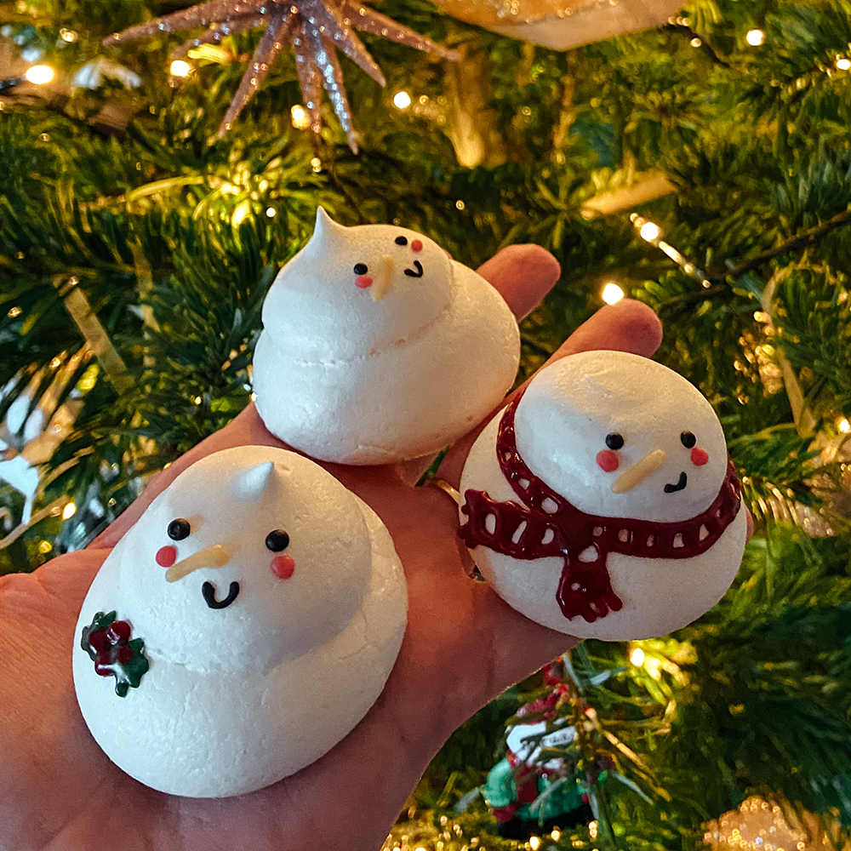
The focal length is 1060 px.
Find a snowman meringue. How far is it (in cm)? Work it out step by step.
Pixel: (239, 625)
Edges: (129, 773), (341, 487)
Size in the image = sqrt((341 - 129)^2 + (773 - 487)^2) = 356 px
Actual size: about 7.0 cm
Distance = focal length * actual size / size in the image = 1060 * 7.0 / 356 = 20.8 cm
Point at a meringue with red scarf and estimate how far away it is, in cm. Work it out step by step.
Pixel: (605, 499)
Edges: (541, 371), (669, 631)
Size in the image = sqrt((669 - 541)^2 + (631 - 371)^2) = 290 px
Actual size: about 6.2 cm
Distance = focal length * actual size / size in the image = 1060 * 6.2 / 290 = 22.7 cm
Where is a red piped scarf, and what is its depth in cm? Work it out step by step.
Pixel: (581, 530)
Edges: (461, 510), (711, 545)
Size in the image = sqrt((711 - 461)^2 + (545 - 510)^2) = 252 px
Actual size: about 5.4 cm
Distance = focal length * actual size / size in the image = 1060 * 5.4 / 252 = 22.7 cm
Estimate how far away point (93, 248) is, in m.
0.243
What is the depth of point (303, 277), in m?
0.247
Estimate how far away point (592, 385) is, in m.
0.227
